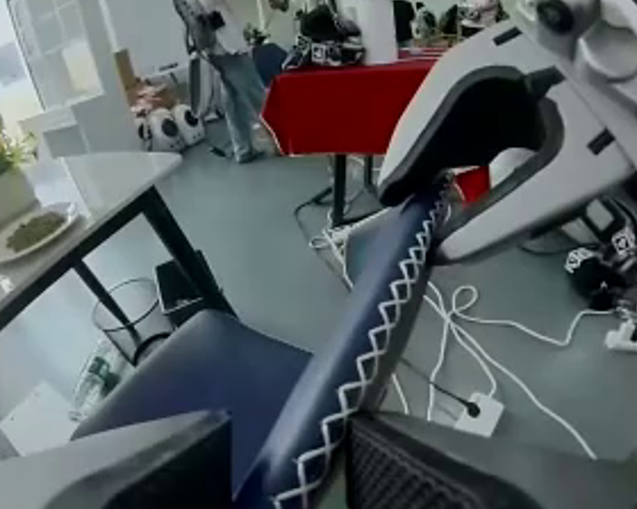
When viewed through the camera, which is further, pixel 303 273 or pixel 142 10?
pixel 142 10

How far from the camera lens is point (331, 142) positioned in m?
1.230

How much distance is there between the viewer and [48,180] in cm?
60.5

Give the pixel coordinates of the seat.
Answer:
(189, 373)

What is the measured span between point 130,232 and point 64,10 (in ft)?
6.746

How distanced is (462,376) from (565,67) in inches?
39.66

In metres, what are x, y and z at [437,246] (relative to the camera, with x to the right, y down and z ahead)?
(0.056, -0.004, 0.157)

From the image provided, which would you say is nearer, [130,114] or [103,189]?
[103,189]

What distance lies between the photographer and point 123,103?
8.543ft

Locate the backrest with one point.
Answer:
(349,326)

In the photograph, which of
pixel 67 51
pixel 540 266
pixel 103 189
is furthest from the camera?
pixel 67 51

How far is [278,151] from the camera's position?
263.4cm

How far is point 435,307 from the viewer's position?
118.8cm

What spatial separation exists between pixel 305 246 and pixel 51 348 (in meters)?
1.207

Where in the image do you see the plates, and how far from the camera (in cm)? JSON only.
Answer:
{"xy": [30, 232], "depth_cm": 38.6}

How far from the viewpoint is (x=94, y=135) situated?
2.363 m

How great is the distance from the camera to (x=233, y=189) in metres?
2.198

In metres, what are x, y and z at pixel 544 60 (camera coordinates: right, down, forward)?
(0.103, -0.086, 0.128)

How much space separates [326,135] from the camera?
1.221 m

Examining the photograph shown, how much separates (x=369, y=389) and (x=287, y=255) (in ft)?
4.736
